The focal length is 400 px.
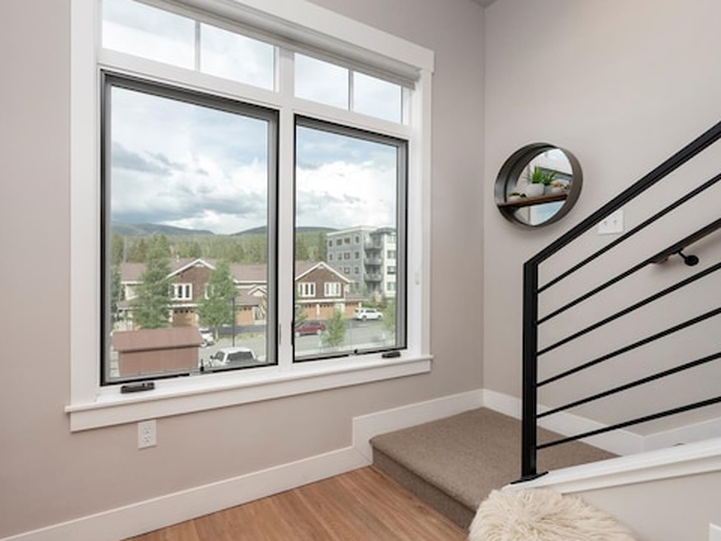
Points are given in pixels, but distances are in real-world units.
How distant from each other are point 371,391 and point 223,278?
1109mm

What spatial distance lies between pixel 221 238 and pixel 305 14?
50.0 inches

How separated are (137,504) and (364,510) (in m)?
1.04

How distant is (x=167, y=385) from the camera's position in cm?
180

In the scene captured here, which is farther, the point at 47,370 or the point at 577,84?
the point at 577,84

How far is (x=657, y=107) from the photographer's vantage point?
2.17 m

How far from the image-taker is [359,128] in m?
2.44

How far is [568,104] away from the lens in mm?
2527

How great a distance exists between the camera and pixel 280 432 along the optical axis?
6.77 feet

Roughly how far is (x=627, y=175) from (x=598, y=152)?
213 mm

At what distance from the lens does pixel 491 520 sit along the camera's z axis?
136 cm

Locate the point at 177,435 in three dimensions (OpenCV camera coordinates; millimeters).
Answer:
(-846, 757, 1764)

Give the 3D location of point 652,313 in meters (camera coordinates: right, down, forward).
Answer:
(1.48, 0.22, 2.17)

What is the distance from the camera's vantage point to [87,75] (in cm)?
156

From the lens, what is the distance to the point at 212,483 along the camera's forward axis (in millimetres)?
1854

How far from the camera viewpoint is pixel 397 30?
252cm

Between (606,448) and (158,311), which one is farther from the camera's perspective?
(606,448)

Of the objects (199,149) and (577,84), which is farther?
(577,84)

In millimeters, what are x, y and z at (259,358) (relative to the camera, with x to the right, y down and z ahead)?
(-567, 484, 2151)

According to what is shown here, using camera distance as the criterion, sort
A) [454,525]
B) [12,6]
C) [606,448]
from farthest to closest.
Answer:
1. [606,448]
2. [454,525]
3. [12,6]

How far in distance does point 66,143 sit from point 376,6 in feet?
6.18

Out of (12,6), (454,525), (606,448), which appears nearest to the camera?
(12,6)

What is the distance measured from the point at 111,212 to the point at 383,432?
6.27ft
